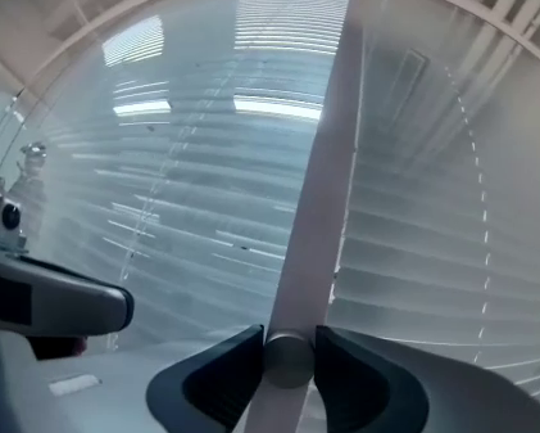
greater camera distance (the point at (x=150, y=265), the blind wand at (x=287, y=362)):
point at (x=150, y=265)
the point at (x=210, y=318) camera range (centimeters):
15.0
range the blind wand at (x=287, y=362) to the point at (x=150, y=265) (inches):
6.2
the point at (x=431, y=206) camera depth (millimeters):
154
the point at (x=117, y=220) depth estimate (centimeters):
20.1
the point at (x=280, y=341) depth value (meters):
0.088
